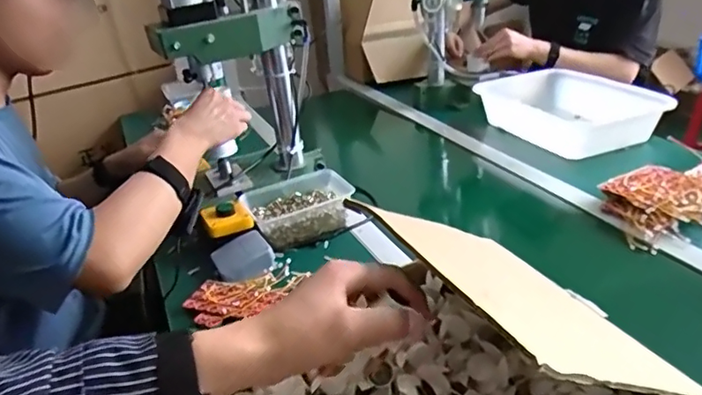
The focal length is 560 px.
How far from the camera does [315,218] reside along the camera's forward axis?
0.895 meters

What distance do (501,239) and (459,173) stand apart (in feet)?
0.996

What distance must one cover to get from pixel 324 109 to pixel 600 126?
1097 mm

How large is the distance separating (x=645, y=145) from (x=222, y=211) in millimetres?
846

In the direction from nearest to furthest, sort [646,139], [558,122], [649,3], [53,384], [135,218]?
[53,384] < [135,218] < [646,139] < [558,122] < [649,3]

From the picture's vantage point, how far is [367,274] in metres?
0.424

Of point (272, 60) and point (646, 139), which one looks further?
point (646, 139)

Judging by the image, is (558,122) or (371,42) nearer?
(558,122)

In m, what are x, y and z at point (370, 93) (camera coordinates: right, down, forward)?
(0.059, -0.314, 1.676)

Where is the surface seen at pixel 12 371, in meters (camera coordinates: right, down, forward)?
(-0.211, 0.109, 0.348)

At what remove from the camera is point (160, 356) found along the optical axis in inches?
14.38

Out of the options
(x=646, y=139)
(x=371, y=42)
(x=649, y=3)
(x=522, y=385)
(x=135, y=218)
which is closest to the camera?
(x=522, y=385)

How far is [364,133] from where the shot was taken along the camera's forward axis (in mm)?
1966

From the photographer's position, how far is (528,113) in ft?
4.304

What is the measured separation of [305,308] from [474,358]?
0.187m

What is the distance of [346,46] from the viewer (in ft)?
6.052

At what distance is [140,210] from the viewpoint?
67.9cm

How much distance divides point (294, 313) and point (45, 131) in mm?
1408

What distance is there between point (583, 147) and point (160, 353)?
1.052m

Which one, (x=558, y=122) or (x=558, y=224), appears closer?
(x=558, y=122)

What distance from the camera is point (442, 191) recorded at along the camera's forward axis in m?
1.572

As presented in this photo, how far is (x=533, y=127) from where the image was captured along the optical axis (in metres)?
1.300

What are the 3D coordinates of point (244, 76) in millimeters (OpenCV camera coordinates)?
(-330, -377, 1735)
